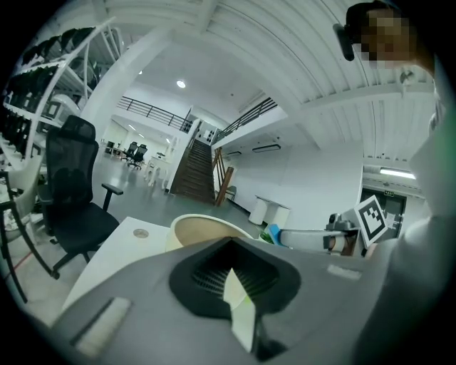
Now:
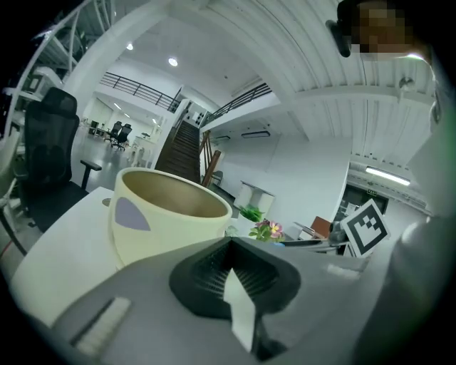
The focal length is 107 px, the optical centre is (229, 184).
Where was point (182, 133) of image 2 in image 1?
[195, 151]
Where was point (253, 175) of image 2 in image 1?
[267, 189]
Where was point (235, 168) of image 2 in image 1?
[248, 183]
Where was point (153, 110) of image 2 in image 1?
[166, 130]
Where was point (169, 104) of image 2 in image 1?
[180, 124]
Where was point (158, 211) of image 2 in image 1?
moved
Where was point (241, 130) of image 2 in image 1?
[252, 145]
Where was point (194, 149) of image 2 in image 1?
[207, 166]
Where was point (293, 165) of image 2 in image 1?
[307, 175]
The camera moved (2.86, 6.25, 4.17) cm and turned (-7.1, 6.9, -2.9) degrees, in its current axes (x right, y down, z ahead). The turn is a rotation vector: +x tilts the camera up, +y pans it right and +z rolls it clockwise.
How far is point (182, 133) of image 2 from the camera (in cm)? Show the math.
Same point in image 1: (195, 151)
Lens distortion: too large to triangulate
Estimated depth ≈ 395.6 cm
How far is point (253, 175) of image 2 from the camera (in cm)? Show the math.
Same point in image 1: (267, 189)
Lens distortion: small
With the camera's turn undone = (267, 189) rotated by (7.1, -6.9, 2.9) degrees = (253, 177)
Shift in y = 177 − 175 = 2 px, too small to triangulate
Estimated depth ≈ 320.3 cm
